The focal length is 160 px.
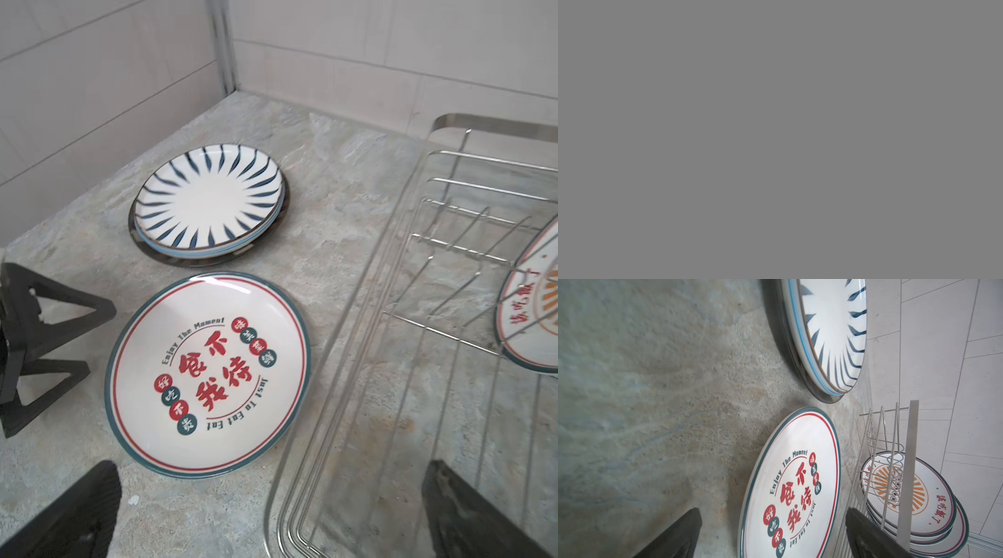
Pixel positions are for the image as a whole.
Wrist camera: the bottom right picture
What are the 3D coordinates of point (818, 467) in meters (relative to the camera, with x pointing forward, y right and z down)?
(0.236, 0.070, 0.057)

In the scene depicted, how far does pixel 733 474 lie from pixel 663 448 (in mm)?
55

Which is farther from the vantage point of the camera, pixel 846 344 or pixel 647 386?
pixel 846 344

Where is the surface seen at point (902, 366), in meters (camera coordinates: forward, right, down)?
(0.459, 0.384, -0.169)

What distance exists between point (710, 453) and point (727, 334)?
85mm

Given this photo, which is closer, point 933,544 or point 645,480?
point 645,480

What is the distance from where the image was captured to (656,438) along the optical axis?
0.09 metres

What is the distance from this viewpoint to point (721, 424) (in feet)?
0.39

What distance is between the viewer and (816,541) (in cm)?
23.4

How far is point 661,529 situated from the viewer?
0.09m

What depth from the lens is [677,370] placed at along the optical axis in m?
0.10

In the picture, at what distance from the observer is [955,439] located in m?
0.49

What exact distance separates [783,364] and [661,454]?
0.14m

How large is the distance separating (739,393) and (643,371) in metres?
0.06

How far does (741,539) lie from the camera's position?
4.48 inches

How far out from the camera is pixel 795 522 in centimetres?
19.6

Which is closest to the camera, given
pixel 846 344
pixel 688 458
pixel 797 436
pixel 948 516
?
pixel 688 458
